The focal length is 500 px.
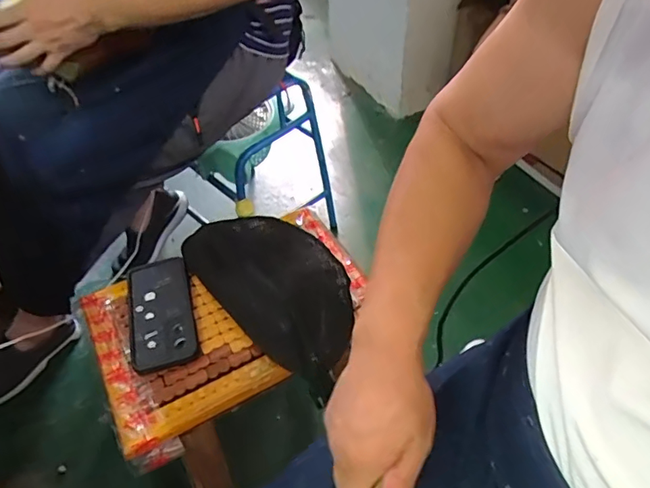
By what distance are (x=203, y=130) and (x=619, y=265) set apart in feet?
2.482

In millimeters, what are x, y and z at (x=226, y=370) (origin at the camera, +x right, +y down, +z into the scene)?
(-117, 149, 598)

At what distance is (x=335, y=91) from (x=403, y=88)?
0.530m

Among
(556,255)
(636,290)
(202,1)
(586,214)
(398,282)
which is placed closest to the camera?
(636,290)

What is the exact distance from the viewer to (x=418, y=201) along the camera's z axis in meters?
0.425

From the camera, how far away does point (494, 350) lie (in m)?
0.448

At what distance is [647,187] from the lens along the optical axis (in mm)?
254

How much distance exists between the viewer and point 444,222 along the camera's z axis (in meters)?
0.416

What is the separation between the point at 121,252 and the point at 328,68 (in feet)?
4.722

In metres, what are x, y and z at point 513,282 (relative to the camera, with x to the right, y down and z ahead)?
(0.221, 0.045, 0.590)

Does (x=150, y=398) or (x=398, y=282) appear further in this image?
(x=150, y=398)

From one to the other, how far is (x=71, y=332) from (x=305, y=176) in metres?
0.883

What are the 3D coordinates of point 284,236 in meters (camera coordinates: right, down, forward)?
(-0.056, -0.010, 0.703)

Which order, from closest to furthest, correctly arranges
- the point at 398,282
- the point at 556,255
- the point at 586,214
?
the point at 586,214, the point at 556,255, the point at 398,282

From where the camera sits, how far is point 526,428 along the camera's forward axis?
0.337m

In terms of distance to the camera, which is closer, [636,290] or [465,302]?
[636,290]

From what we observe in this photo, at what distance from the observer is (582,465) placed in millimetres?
287

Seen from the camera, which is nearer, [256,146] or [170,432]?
[170,432]

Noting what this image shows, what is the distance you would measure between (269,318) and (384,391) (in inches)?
10.18

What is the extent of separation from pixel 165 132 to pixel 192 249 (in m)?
0.254

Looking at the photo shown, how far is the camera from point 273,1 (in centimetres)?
91.7

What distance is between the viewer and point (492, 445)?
0.398 meters

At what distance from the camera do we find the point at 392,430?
1.159ft
